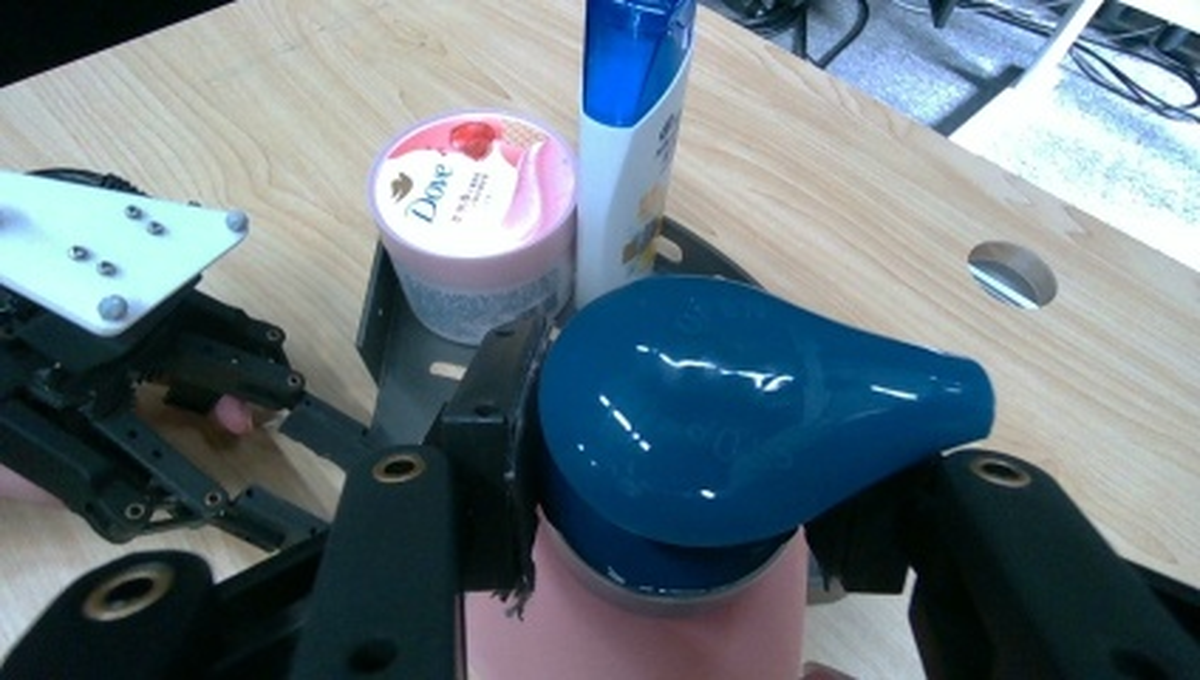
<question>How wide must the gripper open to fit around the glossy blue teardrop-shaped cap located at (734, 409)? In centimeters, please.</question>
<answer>3.0</answer>
